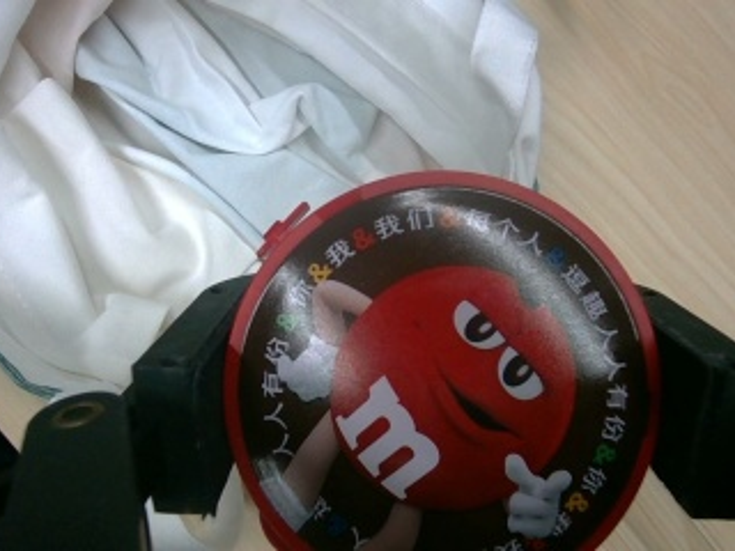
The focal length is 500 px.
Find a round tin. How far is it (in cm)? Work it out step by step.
Pixel: (442, 366)
Edge pixels: (228, 360), (655, 360)
Apparent size = 655 - 228 = 427 px
True size: about 6.0 cm
Distance from the camera = focal length * true size / apparent size = 500 * 6.0 / 427 = 7.0 cm
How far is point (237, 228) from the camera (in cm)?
26.7
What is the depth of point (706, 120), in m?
0.313
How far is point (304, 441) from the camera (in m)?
0.070
